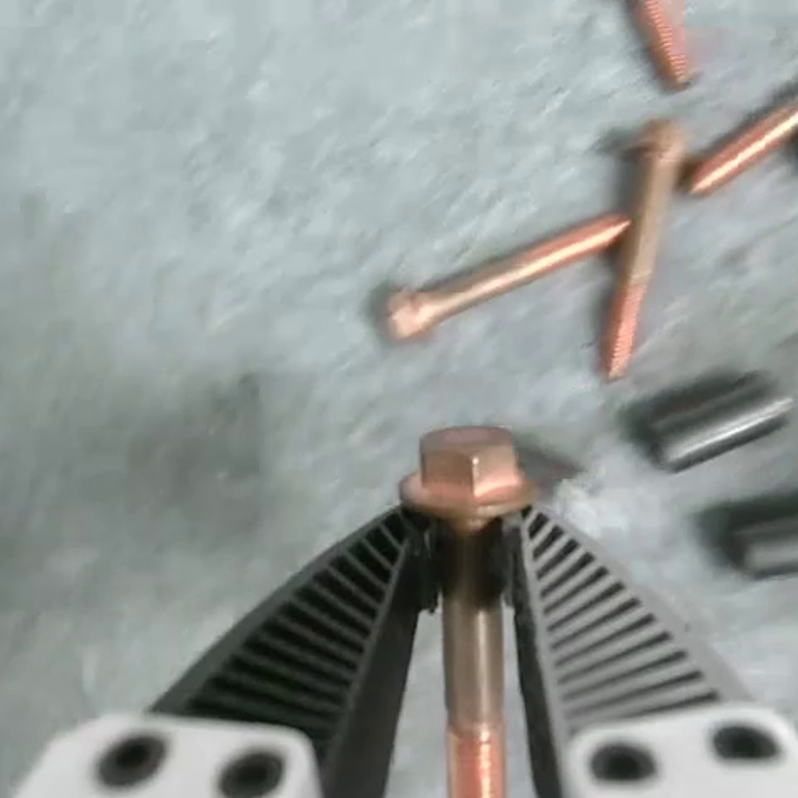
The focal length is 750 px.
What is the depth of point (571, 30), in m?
0.232
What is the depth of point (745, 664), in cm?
20.9
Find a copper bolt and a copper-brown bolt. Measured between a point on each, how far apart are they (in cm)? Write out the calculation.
Copper bolt: at (662, 140), depth ≈ 21.5 cm
Copper-brown bolt: at (469, 482), depth ≈ 12.0 cm
Difference across the image ≈ 10.3 cm
Depth difference = 21.5 − 12.0 = 9.5 cm
Straight-line distance = √(difference across the image² + depth difference²) = √(10.3² + 9.5²) = 14.0 cm
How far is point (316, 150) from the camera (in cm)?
23.5
